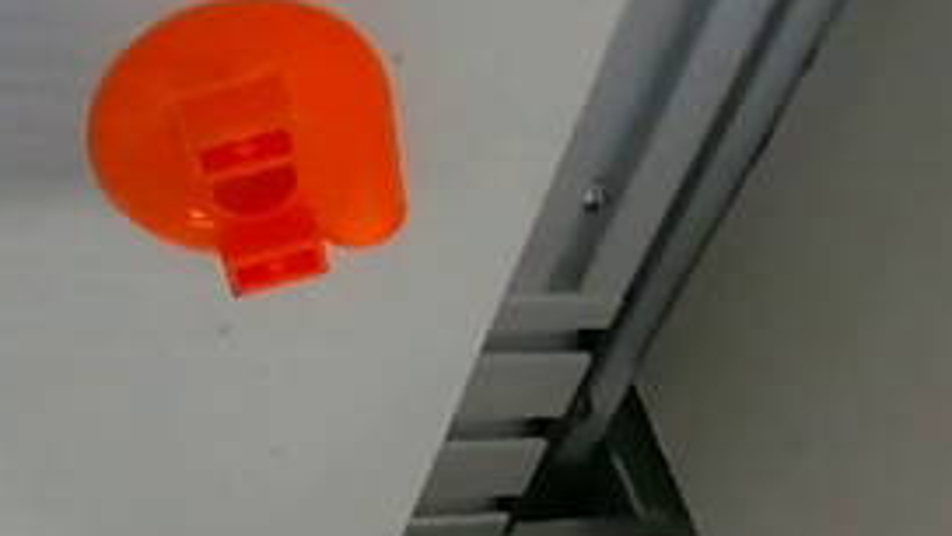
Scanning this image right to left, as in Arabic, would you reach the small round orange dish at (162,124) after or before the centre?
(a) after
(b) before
a
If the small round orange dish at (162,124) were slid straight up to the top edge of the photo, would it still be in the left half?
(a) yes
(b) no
a
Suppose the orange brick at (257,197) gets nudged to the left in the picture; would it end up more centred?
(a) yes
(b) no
b
